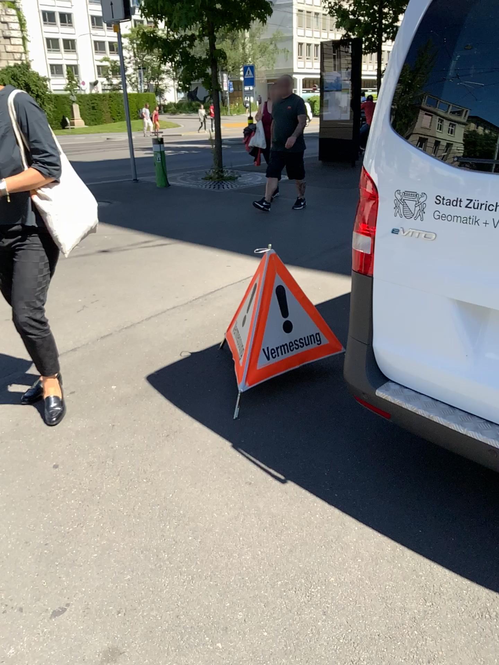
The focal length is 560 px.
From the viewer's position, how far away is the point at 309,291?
418cm

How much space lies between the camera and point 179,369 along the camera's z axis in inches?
119

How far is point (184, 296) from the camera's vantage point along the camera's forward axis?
12.9 ft

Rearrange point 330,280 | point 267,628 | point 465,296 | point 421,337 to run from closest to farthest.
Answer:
1. point 267,628
2. point 465,296
3. point 421,337
4. point 330,280

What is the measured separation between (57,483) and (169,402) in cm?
70

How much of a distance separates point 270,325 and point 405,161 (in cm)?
126

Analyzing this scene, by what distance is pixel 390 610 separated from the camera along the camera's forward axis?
1.58 metres

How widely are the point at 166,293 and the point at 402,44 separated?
2.61 m

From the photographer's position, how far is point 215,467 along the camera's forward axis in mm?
2219

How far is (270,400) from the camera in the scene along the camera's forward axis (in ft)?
8.89

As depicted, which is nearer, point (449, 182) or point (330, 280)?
point (449, 182)

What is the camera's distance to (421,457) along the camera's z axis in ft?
7.41

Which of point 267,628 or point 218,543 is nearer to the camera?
point 267,628

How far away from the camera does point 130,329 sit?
11.5 feet

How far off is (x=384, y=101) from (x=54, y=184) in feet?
4.34

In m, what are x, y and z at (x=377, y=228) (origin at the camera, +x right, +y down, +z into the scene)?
(0.41, -0.33, 1.81)

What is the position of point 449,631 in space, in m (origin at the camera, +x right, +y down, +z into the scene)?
(0.54, 0.82, 1.52)

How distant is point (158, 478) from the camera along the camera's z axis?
2162 millimetres

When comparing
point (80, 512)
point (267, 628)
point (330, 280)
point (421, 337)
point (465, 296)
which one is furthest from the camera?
point (330, 280)

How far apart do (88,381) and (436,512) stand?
1.83 metres

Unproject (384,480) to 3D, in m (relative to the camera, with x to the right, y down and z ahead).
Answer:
(0.51, 0.57, 2.12)

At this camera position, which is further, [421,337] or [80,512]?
[80,512]

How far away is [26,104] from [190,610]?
1.94 metres
